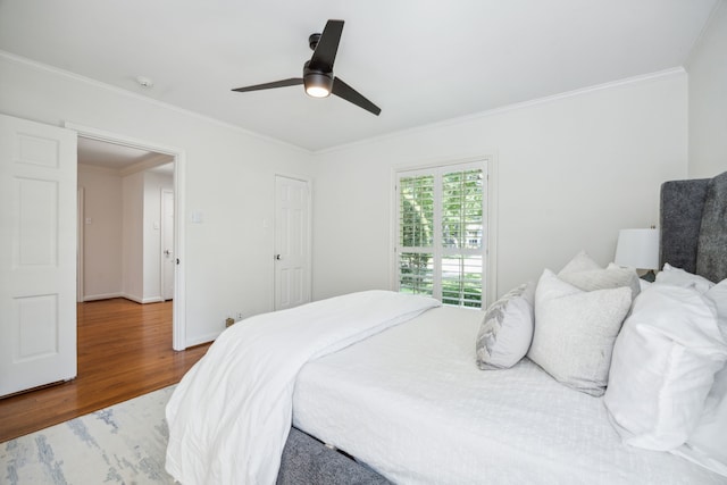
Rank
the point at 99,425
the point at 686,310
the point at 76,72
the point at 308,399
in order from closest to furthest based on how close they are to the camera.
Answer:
the point at 686,310 < the point at 308,399 < the point at 99,425 < the point at 76,72

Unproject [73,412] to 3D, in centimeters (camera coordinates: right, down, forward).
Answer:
(-191, 112, 213)

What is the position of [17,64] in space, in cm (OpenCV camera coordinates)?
(-253, -131, 237)

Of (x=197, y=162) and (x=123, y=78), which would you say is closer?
(x=123, y=78)

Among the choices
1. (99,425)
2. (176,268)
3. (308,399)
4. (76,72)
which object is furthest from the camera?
(176,268)

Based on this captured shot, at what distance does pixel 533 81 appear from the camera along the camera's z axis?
2.68m

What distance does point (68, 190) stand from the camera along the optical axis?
101 inches

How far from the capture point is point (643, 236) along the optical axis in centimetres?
214

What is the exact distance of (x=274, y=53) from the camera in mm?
2285

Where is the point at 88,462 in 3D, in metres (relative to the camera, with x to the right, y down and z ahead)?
(-1.42, 1.14, 1.67)

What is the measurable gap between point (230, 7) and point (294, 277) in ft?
10.7

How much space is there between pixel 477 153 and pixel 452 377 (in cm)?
275

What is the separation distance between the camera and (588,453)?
2.60 ft

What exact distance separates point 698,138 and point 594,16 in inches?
46.7

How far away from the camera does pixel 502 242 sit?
3254mm

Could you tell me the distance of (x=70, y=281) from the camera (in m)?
2.59

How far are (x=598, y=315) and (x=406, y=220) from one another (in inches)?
115

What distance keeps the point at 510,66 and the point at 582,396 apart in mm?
2356

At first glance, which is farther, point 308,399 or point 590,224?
point 590,224

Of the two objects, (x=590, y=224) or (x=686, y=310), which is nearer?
(x=686, y=310)

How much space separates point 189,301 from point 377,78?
111 inches

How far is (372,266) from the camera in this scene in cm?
417

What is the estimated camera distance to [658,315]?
86 cm
